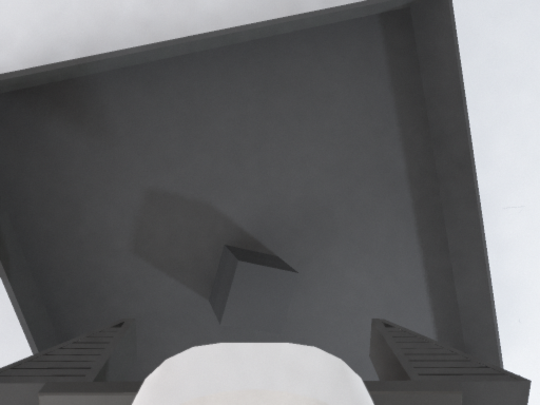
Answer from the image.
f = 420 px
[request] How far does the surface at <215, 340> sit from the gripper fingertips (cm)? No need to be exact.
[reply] roughly 8 cm
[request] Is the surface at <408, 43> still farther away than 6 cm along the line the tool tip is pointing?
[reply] yep
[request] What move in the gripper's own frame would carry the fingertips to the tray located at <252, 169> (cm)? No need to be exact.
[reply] 0 cm left, 6 cm up and 7 cm forward.
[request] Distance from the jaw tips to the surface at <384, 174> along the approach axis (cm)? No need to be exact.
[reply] I'd say 10 cm.
